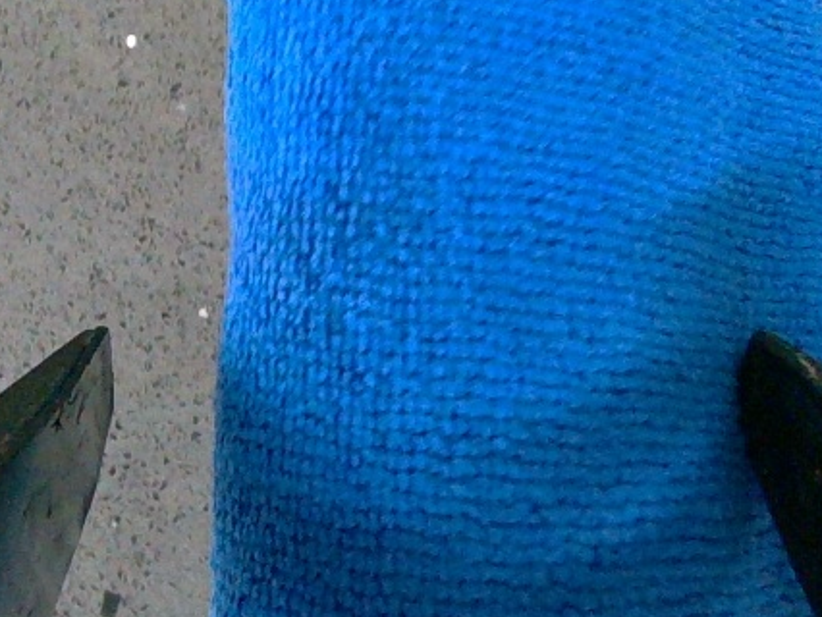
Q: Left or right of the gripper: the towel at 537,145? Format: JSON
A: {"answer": "right"}
